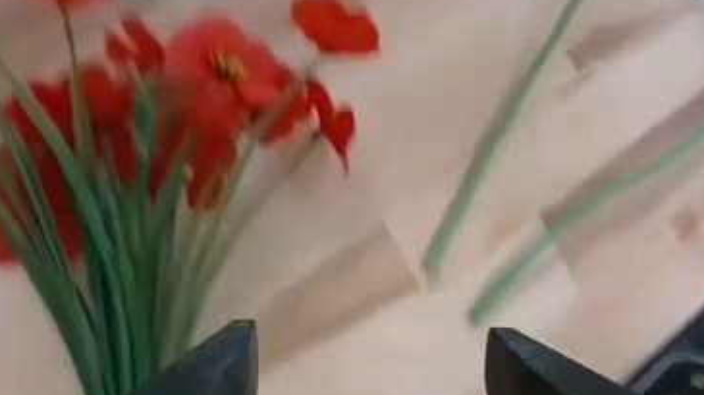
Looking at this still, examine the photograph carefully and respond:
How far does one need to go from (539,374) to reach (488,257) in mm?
193

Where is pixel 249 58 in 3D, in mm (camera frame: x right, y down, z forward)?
(-33, -44, 204)

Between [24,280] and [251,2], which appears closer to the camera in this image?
[24,280]

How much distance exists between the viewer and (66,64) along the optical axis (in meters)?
0.215

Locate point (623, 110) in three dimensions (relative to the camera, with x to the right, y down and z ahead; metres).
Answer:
(0.134, -0.042, 0.318)

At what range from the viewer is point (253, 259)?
234 millimetres

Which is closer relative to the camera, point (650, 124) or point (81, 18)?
point (81, 18)

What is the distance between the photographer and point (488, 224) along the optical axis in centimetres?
27.9

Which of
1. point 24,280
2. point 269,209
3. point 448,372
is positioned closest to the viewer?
point 24,280

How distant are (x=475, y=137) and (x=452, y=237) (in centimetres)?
4.6

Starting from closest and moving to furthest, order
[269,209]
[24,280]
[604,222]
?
[24,280] < [269,209] < [604,222]

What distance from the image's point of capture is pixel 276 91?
206 millimetres

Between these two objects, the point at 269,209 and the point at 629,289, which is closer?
the point at 269,209

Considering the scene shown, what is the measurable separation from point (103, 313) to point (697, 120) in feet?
1.009

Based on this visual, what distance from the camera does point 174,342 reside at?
21.8 centimetres

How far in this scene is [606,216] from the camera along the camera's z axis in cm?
30.8

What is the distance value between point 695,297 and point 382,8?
8.63 inches

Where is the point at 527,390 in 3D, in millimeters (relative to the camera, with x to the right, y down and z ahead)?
(26, 29, 92)

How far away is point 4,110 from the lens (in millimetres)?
204

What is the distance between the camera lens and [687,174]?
1.093 ft

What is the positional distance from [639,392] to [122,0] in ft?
0.906

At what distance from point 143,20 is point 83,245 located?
0.084m

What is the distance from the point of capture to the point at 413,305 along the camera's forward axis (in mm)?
260
